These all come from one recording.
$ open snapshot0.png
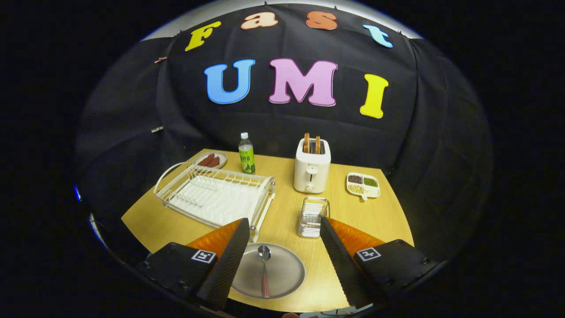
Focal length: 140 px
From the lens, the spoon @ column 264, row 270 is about 0.254 m away.
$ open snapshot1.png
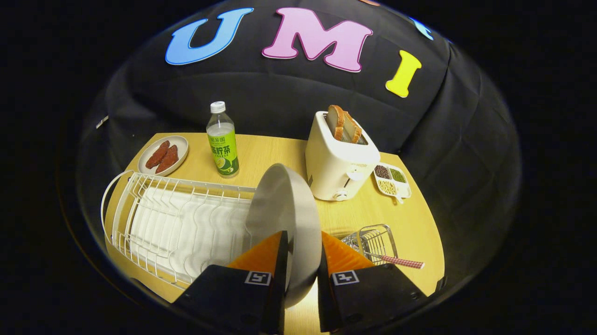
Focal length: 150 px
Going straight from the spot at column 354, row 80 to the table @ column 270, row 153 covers 0.430 m.
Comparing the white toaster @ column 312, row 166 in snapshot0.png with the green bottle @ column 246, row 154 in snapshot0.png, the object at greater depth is the green bottle.
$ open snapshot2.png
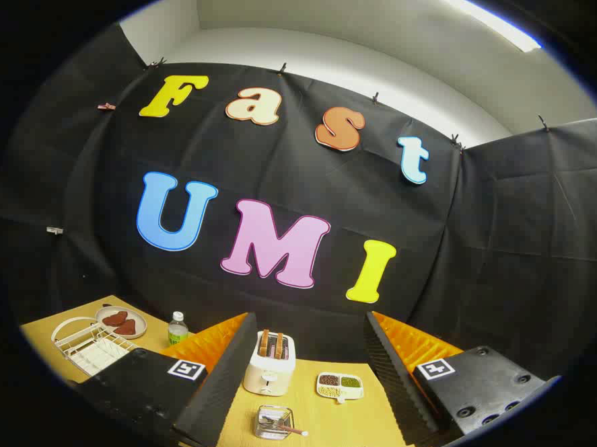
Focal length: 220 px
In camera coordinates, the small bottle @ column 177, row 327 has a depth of 0.461 m.
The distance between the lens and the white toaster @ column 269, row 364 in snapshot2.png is 0.426 m.
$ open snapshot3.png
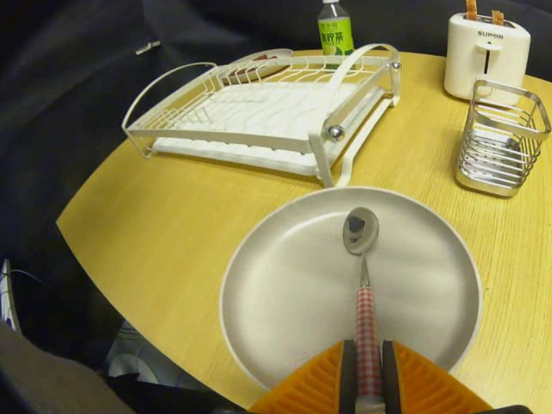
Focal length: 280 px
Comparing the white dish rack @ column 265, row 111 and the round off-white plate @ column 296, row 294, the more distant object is the white dish rack.
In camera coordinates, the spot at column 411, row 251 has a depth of 0.194 m.
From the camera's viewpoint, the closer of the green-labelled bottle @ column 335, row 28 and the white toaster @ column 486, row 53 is the white toaster.
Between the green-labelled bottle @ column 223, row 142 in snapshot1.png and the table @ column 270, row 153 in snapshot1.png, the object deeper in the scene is the table.
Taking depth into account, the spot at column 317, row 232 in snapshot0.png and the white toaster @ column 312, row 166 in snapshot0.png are 0.233 m apart.
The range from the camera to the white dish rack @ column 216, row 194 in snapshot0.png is 0.495 m.
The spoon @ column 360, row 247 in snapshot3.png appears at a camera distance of 0.205 m.
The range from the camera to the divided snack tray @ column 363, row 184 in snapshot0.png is 0.532 m.
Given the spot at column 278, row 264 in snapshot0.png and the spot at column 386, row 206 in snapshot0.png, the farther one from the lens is the spot at column 386, row 206 in snapshot0.png.
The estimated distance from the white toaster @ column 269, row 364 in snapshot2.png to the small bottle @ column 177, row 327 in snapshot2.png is 0.265 m.
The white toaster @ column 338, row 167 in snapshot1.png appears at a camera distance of 0.271 m.
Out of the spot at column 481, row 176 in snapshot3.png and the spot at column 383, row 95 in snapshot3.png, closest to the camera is the spot at column 481, row 176 in snapshot3.png.
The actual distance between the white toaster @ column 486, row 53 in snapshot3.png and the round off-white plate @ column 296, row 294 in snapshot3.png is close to 0.403 m.
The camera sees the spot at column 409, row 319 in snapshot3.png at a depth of 0.160 m.
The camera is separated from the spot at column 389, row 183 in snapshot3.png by 0.259 m.
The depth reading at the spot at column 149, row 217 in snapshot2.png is 0.717 m.
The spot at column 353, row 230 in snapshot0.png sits 0.104 m from the camera.
